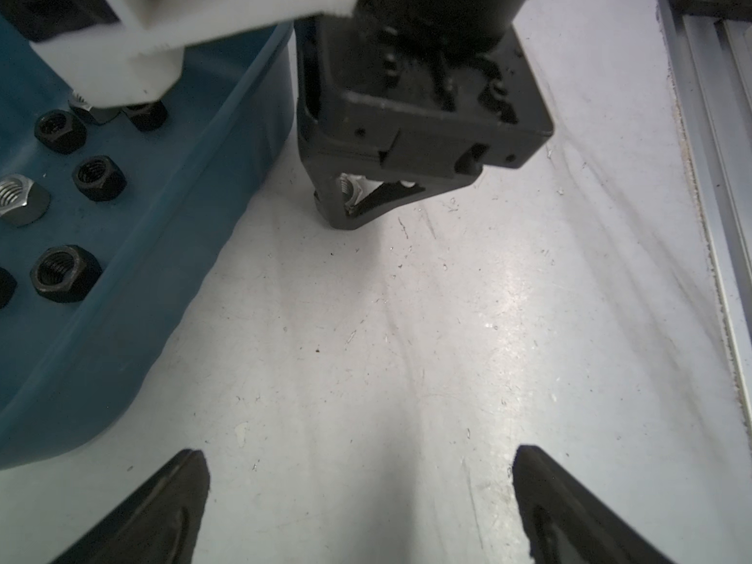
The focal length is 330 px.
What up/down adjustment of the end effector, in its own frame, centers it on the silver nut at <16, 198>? The gripper should go 4.5 cm up.
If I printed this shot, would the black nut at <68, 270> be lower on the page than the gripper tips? No.
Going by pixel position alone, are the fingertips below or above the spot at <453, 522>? In the frame, the fingertips are above the spot at <453, 522>.
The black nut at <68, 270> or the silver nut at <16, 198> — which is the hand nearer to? The black nut — that one's closer.
